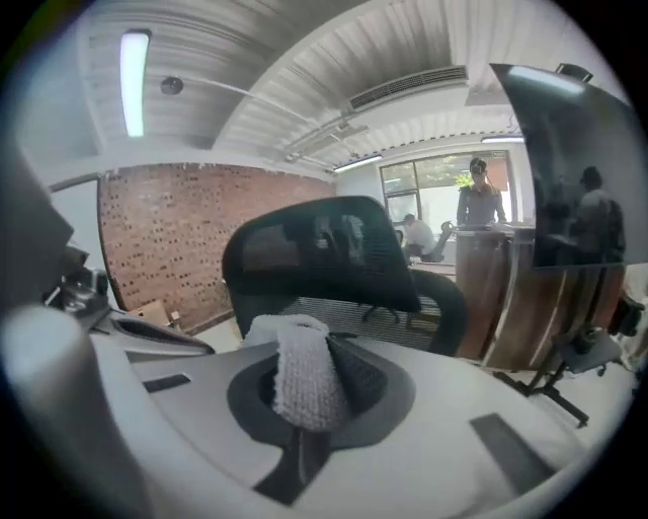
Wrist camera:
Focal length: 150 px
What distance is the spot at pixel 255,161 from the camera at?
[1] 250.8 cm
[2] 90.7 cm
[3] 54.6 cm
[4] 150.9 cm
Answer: [1]
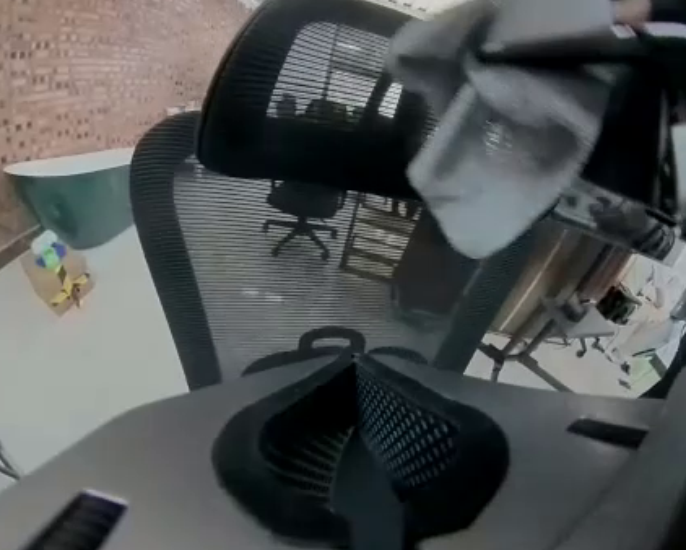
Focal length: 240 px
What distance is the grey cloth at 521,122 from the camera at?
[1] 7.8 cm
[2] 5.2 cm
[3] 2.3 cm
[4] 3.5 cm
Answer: [1]
